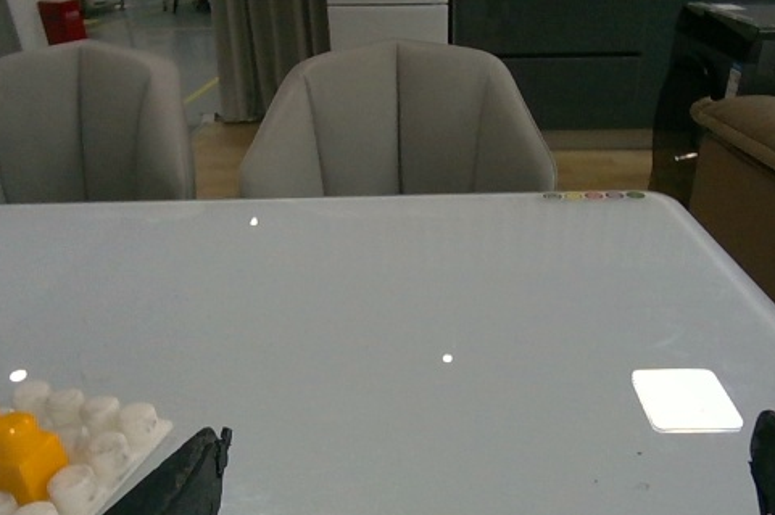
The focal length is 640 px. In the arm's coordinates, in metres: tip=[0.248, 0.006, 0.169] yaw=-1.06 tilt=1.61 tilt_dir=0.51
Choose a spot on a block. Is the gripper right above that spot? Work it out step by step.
Block: pixel (4, 448)
Spot straight below the gripper: below the picture
Error right in the picture ≈ -0.255 m
Error up in the picture ≈ 0.213 m
Picture right, in the arm's axes = (cos(yaw), sin(yaw)) = (cos(-1.06), sin(-1.06)) = (0.489, -0.872)
Picture up, in the arm's axes = (-sin(yaw), cos(yaw)) = (0.872, 0.489)
Move = error right × picture right + error up × picture up = -0.255 × (0.489, -0.872) + 0.213 × (0.872, 0.489) = (0.061, 0.327) m
Goal = tip + move = (0.248, 0.006) + (0.061, 0.327) = (0.309, 0.333) m
Length of the move = √(0.061² + 0.327²) = 0.333 m
Lined up (within 0.02 m)? 0.333 ≥ 0.02, so no
